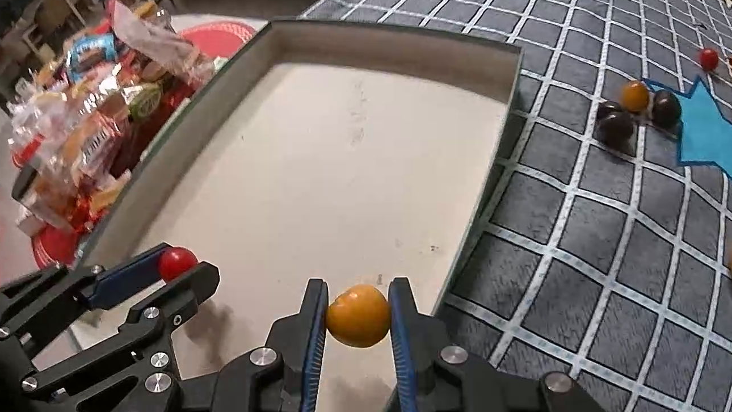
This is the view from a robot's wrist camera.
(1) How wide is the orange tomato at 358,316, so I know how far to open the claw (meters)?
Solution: 0.022 m
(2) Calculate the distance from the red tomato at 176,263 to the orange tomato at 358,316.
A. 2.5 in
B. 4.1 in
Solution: B
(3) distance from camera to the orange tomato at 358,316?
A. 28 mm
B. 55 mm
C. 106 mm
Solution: C
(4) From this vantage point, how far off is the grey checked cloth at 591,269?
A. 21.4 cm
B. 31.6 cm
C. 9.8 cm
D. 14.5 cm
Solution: D
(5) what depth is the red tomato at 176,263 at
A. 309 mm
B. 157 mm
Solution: B
